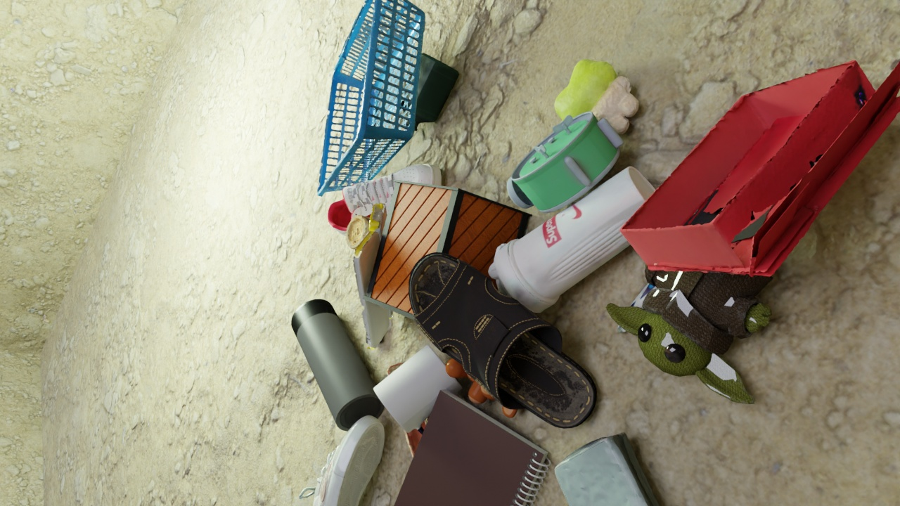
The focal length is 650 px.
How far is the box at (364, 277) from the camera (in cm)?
96.8
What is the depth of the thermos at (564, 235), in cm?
76.9
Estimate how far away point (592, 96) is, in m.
0.784
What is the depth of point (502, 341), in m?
0.708
